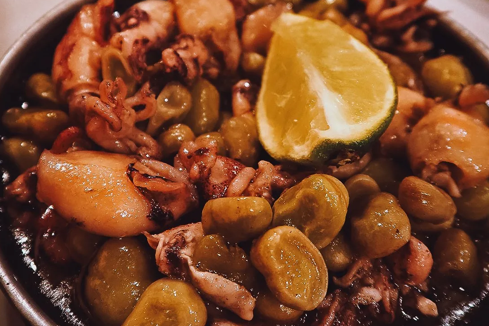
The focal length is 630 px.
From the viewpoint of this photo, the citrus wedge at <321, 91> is 6.6 inches away.
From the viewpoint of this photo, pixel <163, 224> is 6.0 inches away.
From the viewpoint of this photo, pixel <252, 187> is 6.1 inches away.
